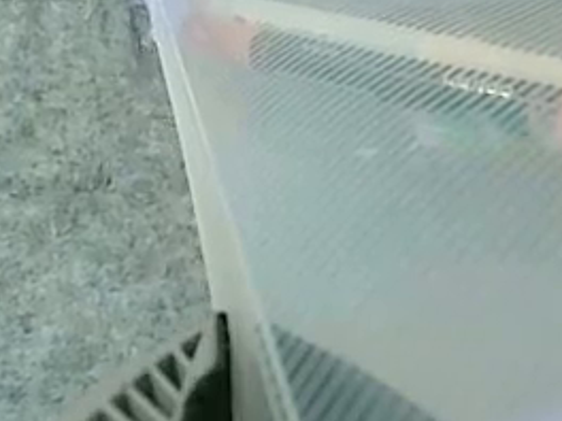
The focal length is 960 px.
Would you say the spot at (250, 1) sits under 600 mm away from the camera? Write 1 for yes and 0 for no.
1
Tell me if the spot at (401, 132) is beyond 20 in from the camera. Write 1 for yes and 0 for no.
0
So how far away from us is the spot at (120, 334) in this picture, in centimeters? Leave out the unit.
25.3
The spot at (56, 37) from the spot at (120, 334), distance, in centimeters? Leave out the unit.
7.9
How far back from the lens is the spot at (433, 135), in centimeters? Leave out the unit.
20.8
